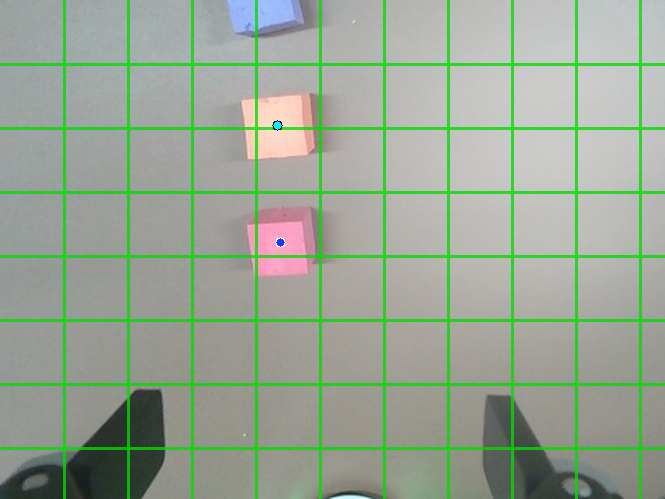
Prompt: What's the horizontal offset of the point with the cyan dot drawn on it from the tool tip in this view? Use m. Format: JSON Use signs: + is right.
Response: {"right_m": -0.071}

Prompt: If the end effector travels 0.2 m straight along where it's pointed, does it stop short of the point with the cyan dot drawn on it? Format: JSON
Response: {"estimate": true}

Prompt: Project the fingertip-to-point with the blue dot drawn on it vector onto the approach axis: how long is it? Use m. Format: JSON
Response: {"estimate_m": 0.416}

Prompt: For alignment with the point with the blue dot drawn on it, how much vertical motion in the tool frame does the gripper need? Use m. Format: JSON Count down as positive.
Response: {"down_m": -0.002}

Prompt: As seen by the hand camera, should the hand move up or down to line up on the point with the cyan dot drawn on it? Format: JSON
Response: {"estimate": "up"}

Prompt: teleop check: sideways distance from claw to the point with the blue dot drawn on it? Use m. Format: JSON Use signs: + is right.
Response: {"right_m": -0.073}

